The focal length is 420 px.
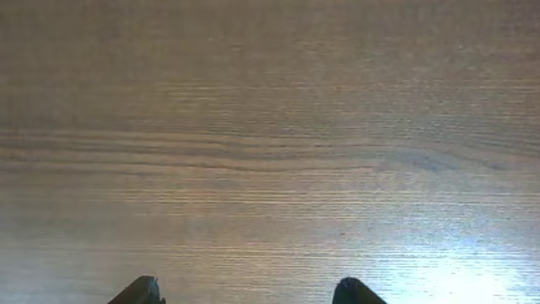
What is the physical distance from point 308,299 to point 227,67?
20.9cm

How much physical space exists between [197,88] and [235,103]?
0.03 metres

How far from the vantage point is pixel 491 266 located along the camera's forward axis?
36.4 cm

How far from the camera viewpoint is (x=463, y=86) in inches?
13.76

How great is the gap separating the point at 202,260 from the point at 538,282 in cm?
28.2

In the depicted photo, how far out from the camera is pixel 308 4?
0.34 m

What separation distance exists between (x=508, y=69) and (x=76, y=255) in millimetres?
394

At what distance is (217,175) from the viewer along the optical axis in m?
0.36

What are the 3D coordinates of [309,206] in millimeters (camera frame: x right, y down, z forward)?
(33, 46, 359)

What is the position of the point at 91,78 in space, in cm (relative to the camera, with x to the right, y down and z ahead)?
(-15.1, -6.2, 34.8)

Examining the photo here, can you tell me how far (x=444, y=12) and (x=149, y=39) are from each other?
0.24m

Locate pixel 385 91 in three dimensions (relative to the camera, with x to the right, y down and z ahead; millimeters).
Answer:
(93, -49, 349)

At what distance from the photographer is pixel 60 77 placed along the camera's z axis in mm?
348

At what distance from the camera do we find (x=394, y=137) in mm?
353

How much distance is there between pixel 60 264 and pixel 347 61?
11.89 inches

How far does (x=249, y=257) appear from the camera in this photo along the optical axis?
0.36 metres

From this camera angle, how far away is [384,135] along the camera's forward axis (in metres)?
0.35

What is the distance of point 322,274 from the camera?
36.5 centimetres
